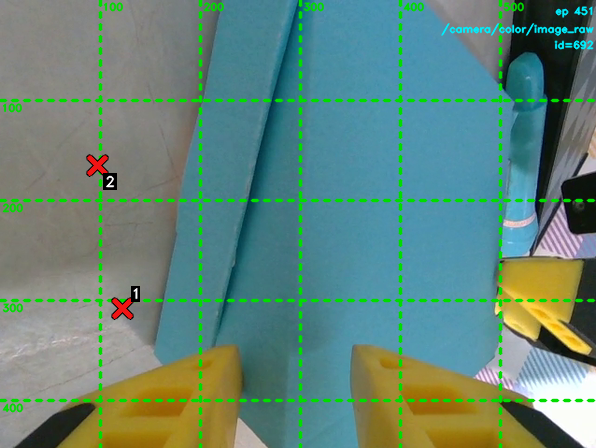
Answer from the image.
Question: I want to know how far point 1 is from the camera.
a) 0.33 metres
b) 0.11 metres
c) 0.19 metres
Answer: b)

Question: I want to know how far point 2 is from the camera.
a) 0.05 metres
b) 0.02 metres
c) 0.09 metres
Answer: c)

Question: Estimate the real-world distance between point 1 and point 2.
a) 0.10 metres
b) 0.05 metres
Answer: b)

